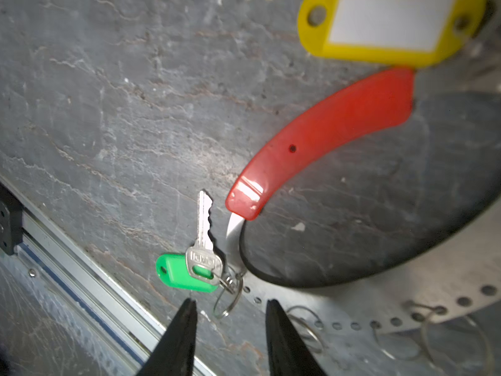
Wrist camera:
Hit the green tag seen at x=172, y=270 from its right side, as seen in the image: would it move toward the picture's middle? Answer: No.
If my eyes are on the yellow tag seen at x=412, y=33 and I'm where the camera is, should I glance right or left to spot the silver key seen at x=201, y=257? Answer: Left.
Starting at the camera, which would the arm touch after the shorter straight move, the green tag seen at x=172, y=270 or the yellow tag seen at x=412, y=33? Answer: The yellow tag.
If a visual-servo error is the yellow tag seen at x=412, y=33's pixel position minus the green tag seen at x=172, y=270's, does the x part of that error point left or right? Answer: Right.
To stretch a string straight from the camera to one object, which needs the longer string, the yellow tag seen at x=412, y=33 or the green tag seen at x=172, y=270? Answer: The green tag.
